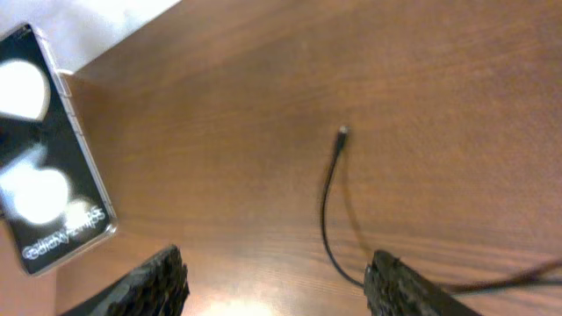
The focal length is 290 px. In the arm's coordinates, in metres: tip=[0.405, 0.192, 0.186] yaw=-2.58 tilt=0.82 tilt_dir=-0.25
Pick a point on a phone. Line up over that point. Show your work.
Phone: pixel (55, 202)
Spot straight below the gripper: (410, 221)
Offset right in the image ≈ -0.162 m
Offset up in the image ≈ 0.016 m
Image right, in the arm's axes = (cos(yaw), sin(yaw)) = (cos(-2.58), sin(-2.58)) = (-0.846, -0.533)
Image up, in the arm's axes = (-sin(yaw), cos(yaw)) = (0.533, -0.846)
Move = offset right × image right + offset up × image up = -0.162 × (-0.846, -0.533) + 0.016 × (0.533, -0.846) = (0.146, 0.073) m
Goal = tip + move = (0.405, 0.192) + (0.146, 0.073) = (0.551, 0.265) m
Length of the move = √(0.146² + 0.073²) = 0.163 m
Lined up to begin with (within 0.02 m)? 0.163 ≥ 0.02, so no
